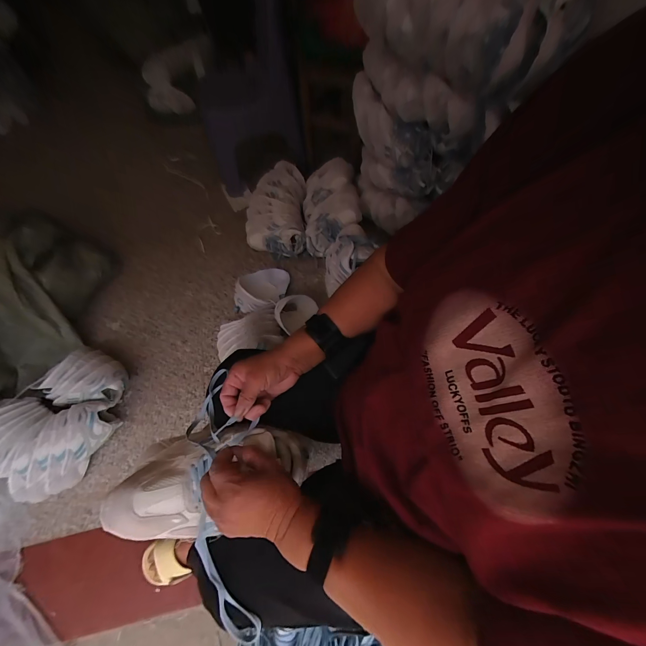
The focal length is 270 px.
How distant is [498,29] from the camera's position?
0.49 meters

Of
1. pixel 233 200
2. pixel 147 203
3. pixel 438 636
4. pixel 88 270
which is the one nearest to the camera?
pixel 438 636

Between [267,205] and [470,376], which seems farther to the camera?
[267,205]

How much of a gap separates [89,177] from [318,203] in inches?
42.78

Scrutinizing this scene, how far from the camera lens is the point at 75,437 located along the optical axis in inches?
28.30

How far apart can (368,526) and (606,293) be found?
285 mm

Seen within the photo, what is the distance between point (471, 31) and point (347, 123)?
577mm

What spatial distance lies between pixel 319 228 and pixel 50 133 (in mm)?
1155

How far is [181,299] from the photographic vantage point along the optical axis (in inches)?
40.54

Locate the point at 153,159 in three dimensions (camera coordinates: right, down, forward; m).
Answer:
(-0.802, -0.772, 1.292)

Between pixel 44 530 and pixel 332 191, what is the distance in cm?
130.0

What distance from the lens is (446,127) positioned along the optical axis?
2.400ft

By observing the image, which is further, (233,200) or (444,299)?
(233,200)

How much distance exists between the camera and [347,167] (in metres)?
1.02

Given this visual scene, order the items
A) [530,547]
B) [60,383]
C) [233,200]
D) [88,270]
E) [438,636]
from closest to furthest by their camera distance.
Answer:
[530,547] < [438,636] < [60,383] < [88,270] < [233,200]

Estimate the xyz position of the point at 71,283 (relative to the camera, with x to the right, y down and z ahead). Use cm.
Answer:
(-87.6, -13.6, 94.8)

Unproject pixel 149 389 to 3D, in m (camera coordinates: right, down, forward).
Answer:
(-0.567, 0.217, 0.893)

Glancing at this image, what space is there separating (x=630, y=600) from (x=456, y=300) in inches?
6.77

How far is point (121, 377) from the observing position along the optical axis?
825 millimetres

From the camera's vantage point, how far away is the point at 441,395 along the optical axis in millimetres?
230

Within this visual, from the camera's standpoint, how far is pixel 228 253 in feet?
3.66

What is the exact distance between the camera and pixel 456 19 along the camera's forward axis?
1.577 feet
